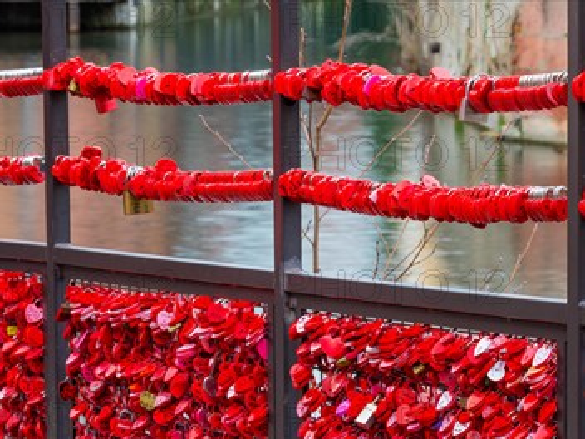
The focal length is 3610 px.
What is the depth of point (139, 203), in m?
12.377
